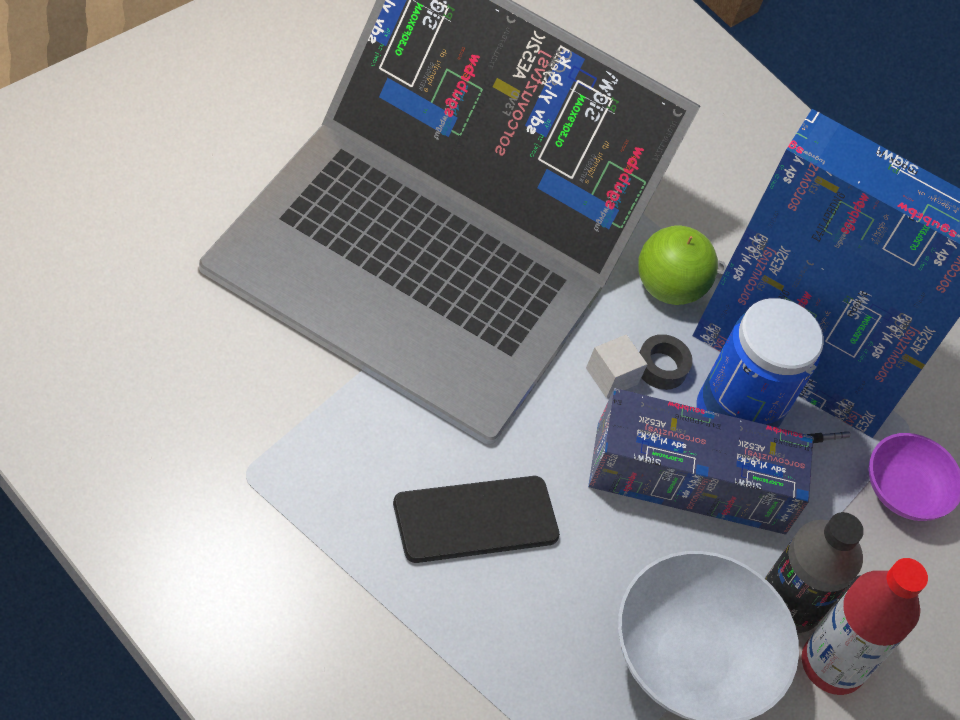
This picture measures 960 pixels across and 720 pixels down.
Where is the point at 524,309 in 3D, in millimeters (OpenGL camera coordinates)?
(43, 49, -1705)

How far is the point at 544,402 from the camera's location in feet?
5.46

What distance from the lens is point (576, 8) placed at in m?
1.96

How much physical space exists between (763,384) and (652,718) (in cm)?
31.1

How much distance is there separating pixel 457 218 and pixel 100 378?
1.273ft

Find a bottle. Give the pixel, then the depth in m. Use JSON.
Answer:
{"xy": [818, 567], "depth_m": 1.494}

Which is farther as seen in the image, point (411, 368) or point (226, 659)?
point (411, 368)

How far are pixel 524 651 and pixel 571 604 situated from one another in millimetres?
64

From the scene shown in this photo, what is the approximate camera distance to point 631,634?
152.8cm

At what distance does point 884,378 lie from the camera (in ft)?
5.39

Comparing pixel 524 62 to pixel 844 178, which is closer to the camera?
pixel 844 178

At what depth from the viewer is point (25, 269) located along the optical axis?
5.390ft

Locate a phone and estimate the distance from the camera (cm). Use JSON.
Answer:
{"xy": [475, 519], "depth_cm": 157.5}

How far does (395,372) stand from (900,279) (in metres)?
0.46

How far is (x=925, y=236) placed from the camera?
4.899 feet

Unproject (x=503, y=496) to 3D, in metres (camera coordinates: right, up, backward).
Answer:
(0.021, -0.123, -1.593)

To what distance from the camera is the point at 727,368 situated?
160.6 cm

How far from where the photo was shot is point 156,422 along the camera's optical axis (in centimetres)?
158.0

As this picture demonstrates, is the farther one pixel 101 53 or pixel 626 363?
pixel 101 53
